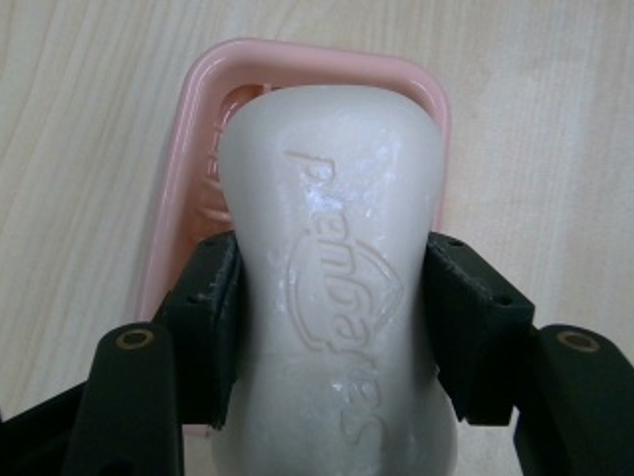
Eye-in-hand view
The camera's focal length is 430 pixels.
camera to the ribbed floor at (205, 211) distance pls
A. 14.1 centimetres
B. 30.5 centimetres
A
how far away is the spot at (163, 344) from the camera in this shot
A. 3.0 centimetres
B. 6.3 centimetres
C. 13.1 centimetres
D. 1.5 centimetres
B
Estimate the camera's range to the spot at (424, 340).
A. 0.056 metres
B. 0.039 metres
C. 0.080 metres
C
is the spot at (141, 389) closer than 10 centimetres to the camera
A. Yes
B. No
A
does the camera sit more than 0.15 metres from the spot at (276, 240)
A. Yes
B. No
B
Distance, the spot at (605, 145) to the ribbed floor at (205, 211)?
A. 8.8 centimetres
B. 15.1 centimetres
B
